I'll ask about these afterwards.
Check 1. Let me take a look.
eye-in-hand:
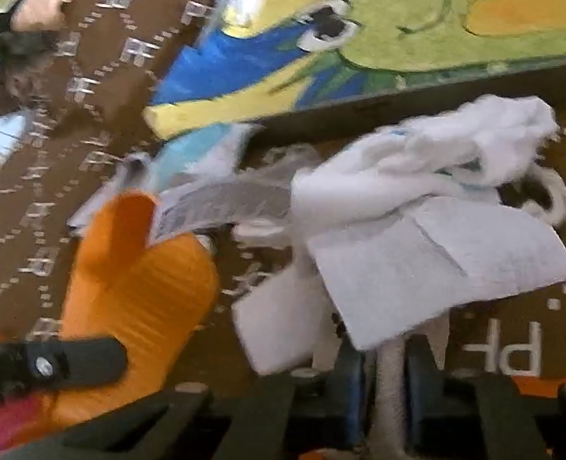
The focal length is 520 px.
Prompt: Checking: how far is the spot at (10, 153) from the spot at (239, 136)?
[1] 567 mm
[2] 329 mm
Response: [2] 329 mm

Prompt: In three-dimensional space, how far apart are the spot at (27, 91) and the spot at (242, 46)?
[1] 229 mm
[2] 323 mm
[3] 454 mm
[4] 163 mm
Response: [2] 323 mm

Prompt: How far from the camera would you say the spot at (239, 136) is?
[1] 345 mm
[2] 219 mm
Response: [1] 345 mm

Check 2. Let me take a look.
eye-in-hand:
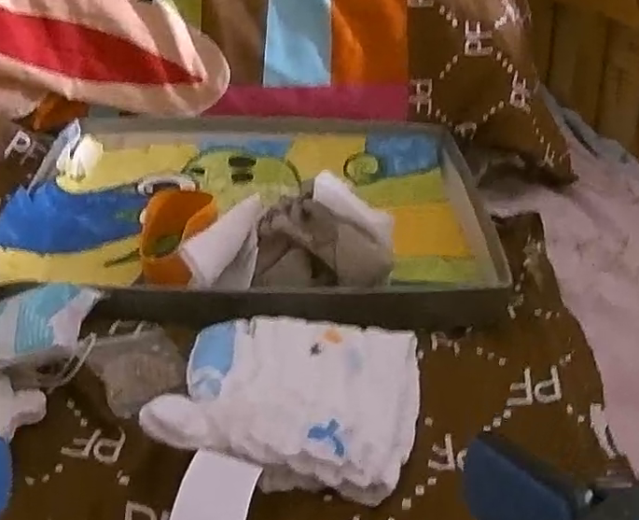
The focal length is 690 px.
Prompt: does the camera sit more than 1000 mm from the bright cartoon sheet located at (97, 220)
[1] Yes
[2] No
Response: [2] No

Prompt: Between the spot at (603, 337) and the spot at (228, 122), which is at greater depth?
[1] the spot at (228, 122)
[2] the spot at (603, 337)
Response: [1] the spot at (228, 122)

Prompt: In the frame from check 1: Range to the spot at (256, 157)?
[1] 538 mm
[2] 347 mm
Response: [2] 347 mm

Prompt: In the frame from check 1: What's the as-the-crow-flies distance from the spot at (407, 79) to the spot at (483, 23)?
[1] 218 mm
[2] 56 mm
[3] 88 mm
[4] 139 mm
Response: [3] 88 mm

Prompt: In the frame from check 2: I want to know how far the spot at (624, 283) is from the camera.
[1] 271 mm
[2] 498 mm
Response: [2] 498 mm

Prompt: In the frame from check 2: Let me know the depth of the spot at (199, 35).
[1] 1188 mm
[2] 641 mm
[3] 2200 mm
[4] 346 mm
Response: [2] 641 mm

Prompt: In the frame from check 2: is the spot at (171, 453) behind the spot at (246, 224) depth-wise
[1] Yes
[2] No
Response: [2] No

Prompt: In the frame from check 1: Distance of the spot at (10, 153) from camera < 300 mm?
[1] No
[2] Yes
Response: [1] No

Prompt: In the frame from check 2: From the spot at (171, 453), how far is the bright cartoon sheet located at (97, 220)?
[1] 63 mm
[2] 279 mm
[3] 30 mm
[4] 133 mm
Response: [2] 279 mm

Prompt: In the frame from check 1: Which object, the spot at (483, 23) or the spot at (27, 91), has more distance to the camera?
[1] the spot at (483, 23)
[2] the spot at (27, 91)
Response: [2] the spot at (27, 91)

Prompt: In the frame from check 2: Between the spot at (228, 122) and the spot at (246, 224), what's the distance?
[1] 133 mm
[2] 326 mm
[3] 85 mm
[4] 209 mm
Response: [4] 209 mm

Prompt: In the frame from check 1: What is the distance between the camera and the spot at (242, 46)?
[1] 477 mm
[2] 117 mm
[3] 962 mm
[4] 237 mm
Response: [1] 477 mm

